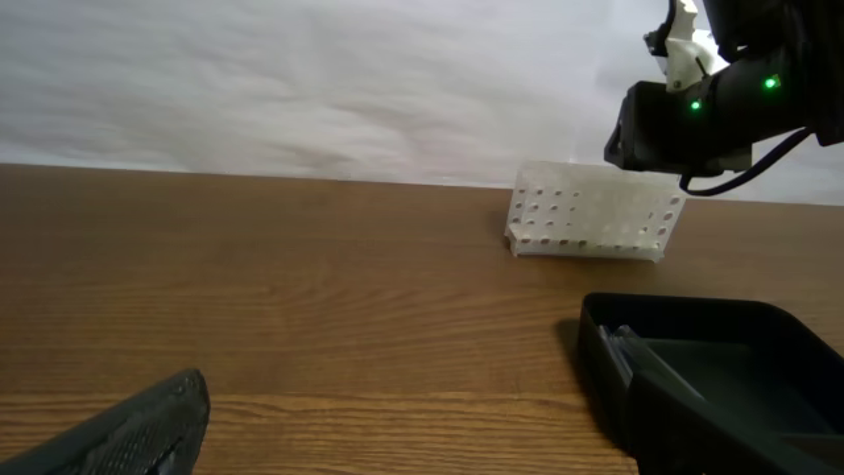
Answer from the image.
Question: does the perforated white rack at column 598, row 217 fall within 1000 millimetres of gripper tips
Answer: yes

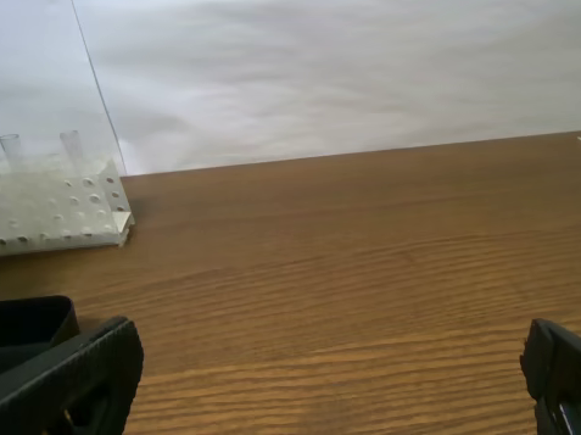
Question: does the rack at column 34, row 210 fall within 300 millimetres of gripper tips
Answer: no

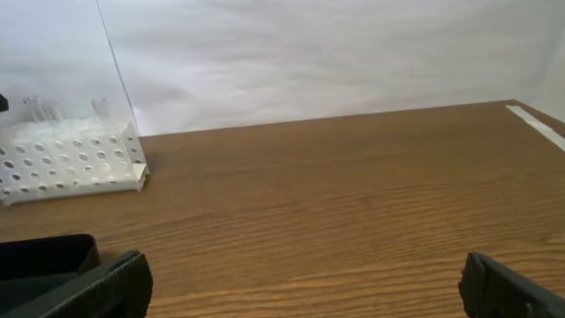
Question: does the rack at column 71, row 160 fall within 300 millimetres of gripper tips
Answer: no

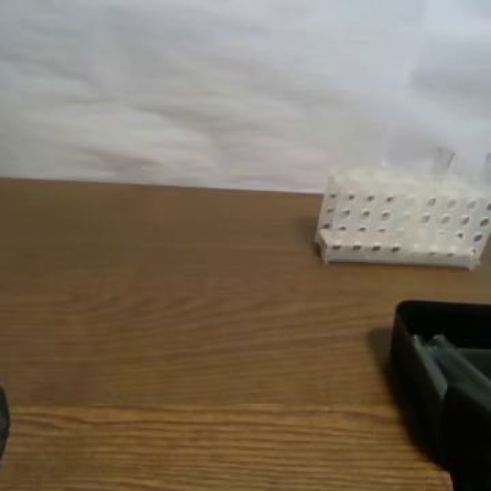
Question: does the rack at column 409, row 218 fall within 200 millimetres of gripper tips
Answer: no

